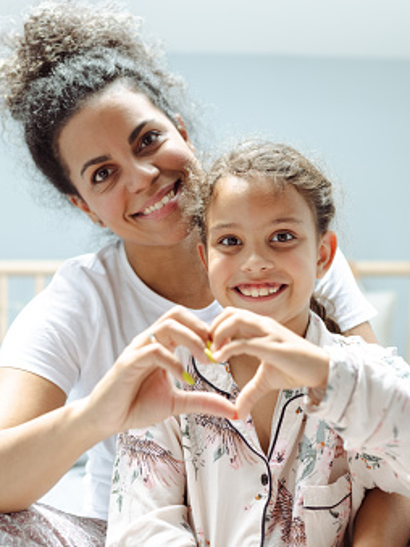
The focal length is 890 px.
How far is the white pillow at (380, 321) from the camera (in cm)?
253.1
